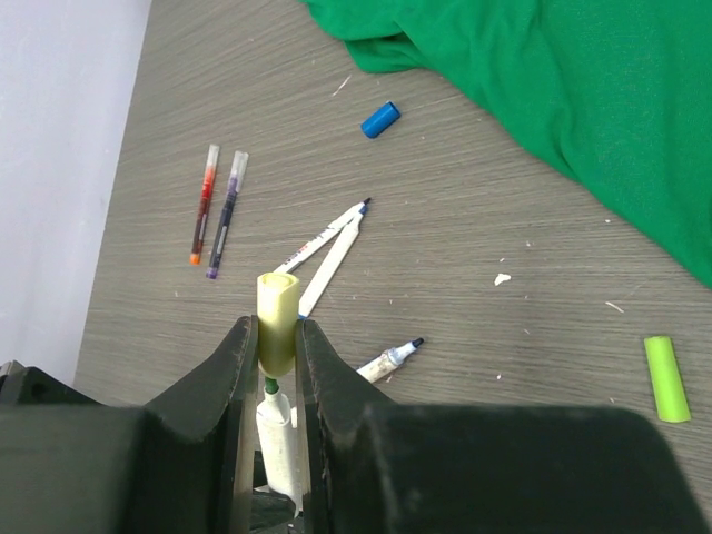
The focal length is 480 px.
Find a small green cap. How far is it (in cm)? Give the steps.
Location: (660, 353)
Endpoints: (659, 336), (675, 422)
Span in pixels = √((675 − 659)² + (422 − 336)²) = 87 px
Physical span ≈ 4.1 cm
Distance = focal length × physical span ÷ span in pixels = 480 × 4.1 ÷ 87 = 22.6 cm
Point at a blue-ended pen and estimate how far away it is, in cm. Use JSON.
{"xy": [240, 158], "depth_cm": 52.0}
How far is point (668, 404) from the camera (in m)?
0.23
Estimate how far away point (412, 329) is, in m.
0.35
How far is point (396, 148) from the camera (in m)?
0.39
